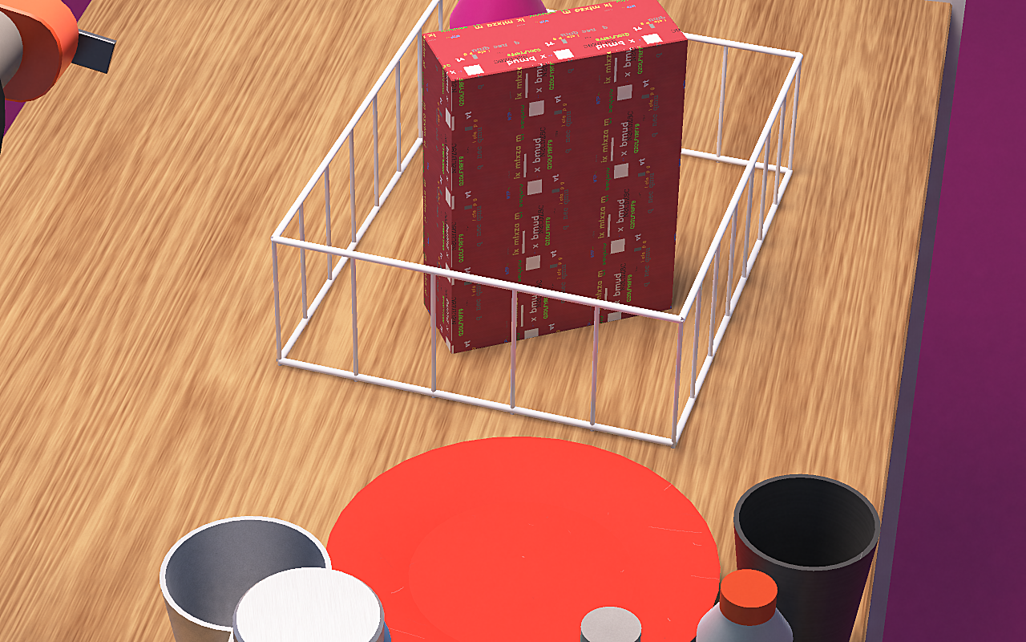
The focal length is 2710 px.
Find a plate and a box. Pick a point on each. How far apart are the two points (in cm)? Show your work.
Plate: at (526, 544), depth ≈ 161.9 cm
Box: at (551, 167), depth ≈ 171.3 cm
Gap across the image ≈ 23.1 cm
Depth gap = 171.3 - 161.9 = 9.4 cm
Straight-line distance = √(gap across the image² + depth gap²) = √(23.1² + 9.4²) = 24.9 cm
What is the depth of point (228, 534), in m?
1.487
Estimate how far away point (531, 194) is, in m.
1.720
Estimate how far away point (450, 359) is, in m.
1.770
